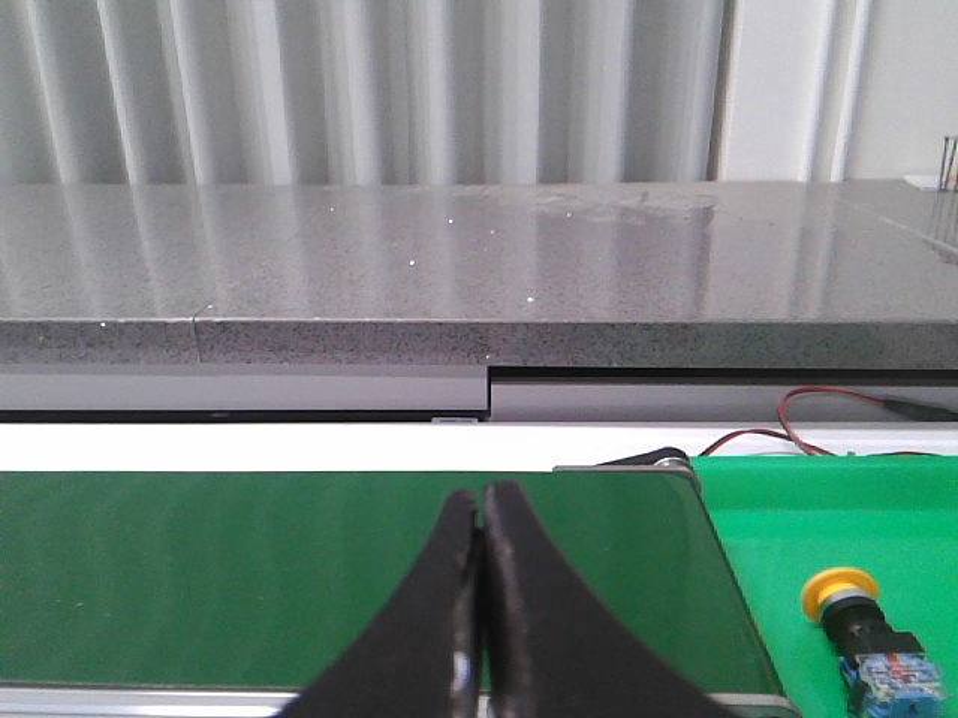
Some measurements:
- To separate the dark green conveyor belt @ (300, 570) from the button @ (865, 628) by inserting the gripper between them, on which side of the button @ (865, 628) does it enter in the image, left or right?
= left
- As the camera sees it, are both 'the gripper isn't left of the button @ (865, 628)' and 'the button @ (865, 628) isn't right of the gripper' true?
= no
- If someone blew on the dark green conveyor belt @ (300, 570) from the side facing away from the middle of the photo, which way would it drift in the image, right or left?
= right
